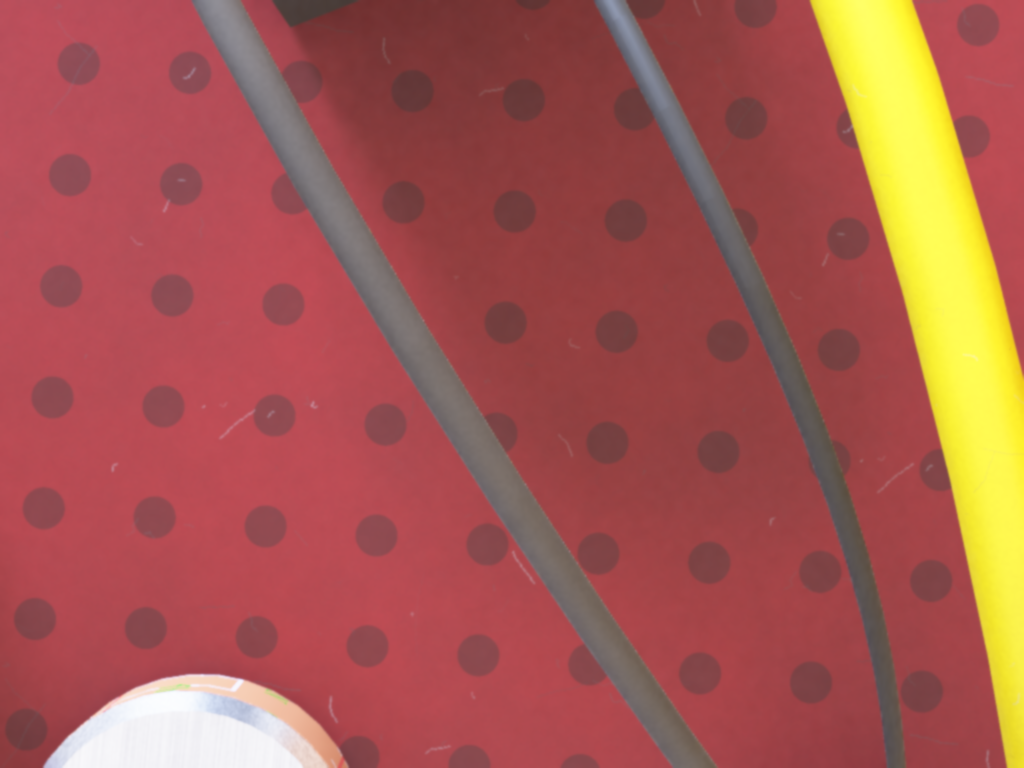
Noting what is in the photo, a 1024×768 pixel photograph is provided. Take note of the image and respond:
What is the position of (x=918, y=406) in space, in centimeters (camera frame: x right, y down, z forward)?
(10.7, 0.6, 53.9)

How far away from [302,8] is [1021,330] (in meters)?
0.204

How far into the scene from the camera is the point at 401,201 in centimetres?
53.9

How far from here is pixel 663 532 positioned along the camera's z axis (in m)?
0.540

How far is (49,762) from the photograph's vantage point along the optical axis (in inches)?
20.04

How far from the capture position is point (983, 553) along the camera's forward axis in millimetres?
268

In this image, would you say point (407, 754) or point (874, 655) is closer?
point (874, 655)

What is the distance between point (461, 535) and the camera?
54.0 centimetres

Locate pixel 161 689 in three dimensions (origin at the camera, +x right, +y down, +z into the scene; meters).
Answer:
(-0.088, 0.077, 0.516)

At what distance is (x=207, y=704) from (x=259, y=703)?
0.014m

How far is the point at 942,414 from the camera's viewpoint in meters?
0.266

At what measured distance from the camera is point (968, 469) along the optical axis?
0.265 m

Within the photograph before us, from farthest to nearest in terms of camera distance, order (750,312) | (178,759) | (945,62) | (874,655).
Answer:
(945,62) → (178,759) → (874,655) → (750,312)

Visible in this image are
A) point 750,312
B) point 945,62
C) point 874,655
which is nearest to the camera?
point 750,312

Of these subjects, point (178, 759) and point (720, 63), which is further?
point (720, 63)

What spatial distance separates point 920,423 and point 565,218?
0.108m

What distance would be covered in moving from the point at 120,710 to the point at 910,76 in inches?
12.27

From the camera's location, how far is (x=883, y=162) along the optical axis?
0.863 ft

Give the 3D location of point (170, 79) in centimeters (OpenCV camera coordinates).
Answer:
(-8.9, -8.0, 53.8)

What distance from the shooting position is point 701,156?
0.260 m

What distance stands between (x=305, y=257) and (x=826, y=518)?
6.02 inches

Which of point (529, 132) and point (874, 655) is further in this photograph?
point (529, 132)

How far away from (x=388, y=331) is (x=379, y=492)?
0.290 m
